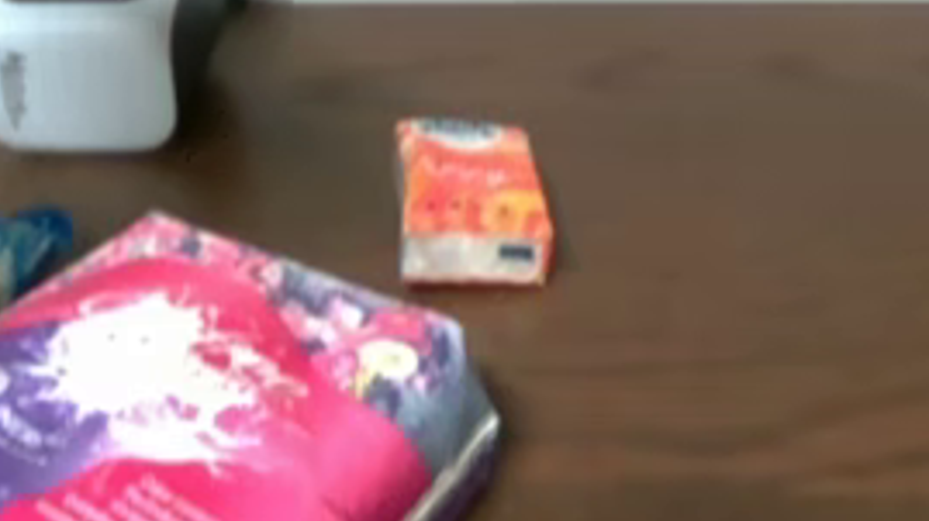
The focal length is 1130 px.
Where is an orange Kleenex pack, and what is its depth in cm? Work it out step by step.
Position in the image: (471, 191)
Edges: (402, 201), (543, 201)
Span in pixels = 543 - 402 = 141 px
Real span ~ 4.9 cm
Depth = focal length * real span / span in pixels = 1130 * 4.9 / 141 = 39.3 cm
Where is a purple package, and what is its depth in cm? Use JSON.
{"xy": [195, 439], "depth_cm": 25.5}
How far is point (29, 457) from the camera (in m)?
0.258
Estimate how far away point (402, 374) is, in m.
0.280
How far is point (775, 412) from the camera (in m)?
0.337
